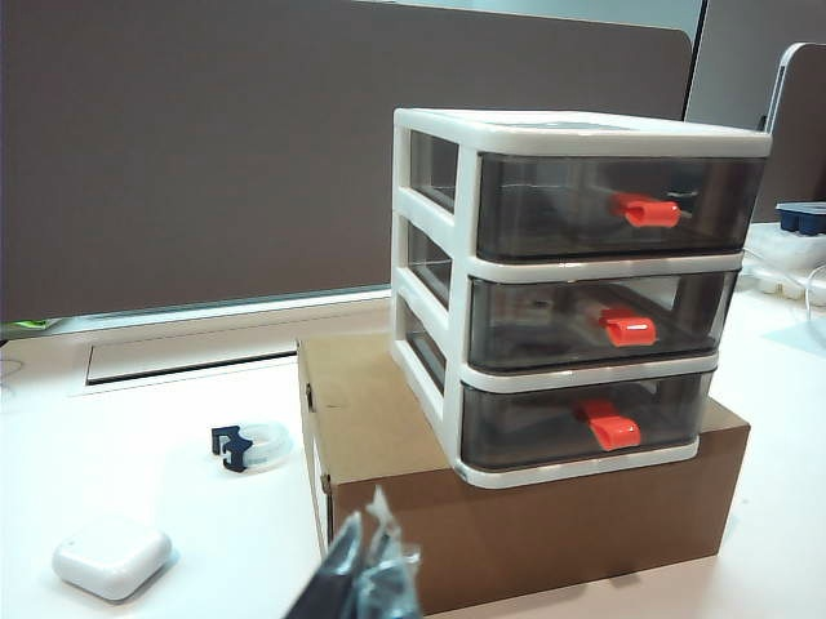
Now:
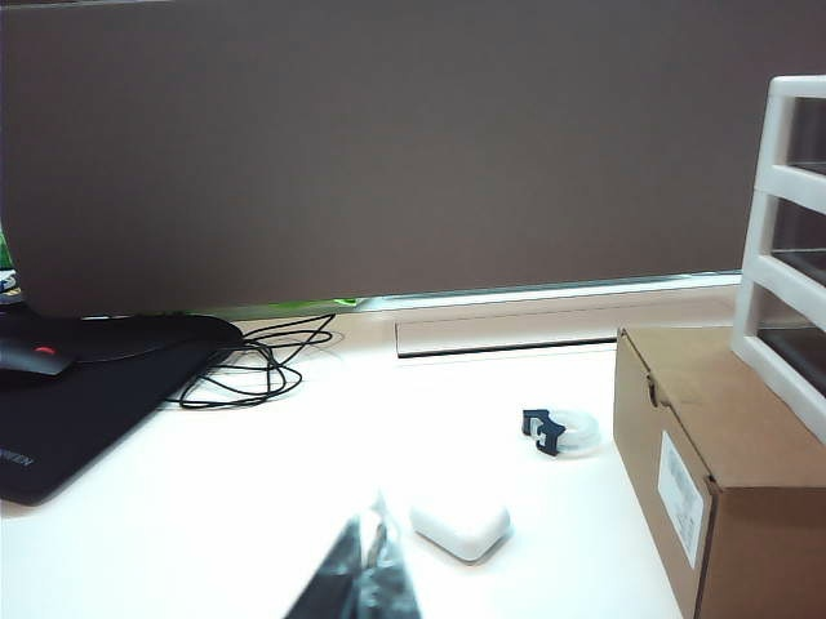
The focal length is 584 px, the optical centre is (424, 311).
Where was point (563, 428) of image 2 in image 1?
[250, 443]
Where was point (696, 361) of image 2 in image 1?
[354, 366]
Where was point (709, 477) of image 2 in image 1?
[327, 477]
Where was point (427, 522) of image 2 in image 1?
[74, 567]
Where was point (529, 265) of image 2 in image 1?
[249, 277]
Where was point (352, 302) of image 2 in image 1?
[41, 324]
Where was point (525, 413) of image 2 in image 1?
[214, 432]
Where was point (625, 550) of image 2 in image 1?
[290, 555]
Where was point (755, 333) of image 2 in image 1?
[404, 337]
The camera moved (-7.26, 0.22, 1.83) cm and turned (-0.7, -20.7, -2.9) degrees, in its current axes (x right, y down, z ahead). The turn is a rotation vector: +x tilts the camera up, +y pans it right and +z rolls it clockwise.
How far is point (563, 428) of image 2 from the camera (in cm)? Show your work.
In image 1: (250, 443)
Lens distortion: small
Without the rotation = (250, 443) rotated by (0.7, 20.7, 2.9) degrees = (460, 427)
Parallax in x = 460 - 563 = -103 px
Pixels from centre = 460 - 424 = 36 px
Depth = (focal length * move right - pixels from centre * move ahead) / parallax = (584 * (-7.26) - 36 * 1.83) / (-103) = (-4239.84 - 65.88) / (-103) = -4305.72 / (-103) = 41.8 cm
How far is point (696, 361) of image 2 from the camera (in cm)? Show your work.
In image 1: (354, 366)
Lens distortion: small
Without the rotation = (354, 366) rotated by (0.7, 20.7, 2.9) degrees = (565, 362)
Parallax in x = 565 - 696 = -131 px
Pixels from centre = 565 - 424 = 141 px
Depth = (focal length * move right - pixels from centre * move ahead) / parallax = (584 * (-7.26) - 141 * 1.83) / (-131) = (-4239.84 - 258.03) / (-131) = -4497.87 / (-131) = 34.3 cm
